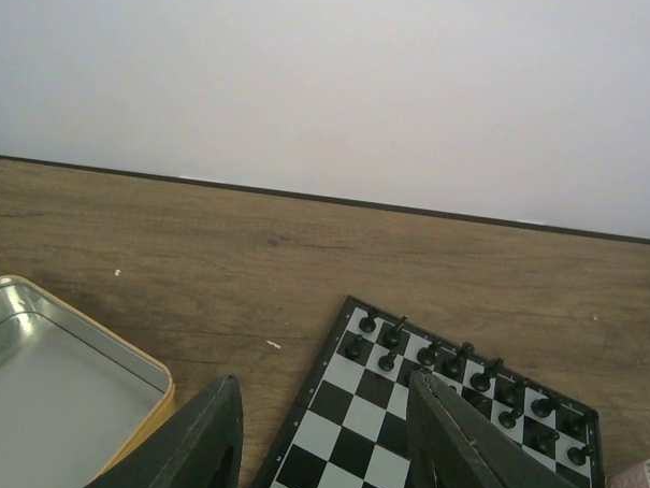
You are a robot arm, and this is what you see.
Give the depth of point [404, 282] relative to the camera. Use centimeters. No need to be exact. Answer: 52 centimeters.
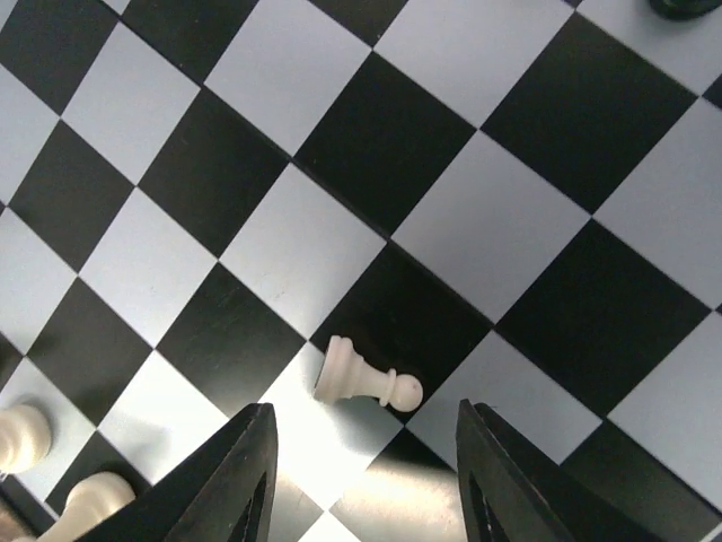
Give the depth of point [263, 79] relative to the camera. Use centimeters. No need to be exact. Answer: 11 centimeters.
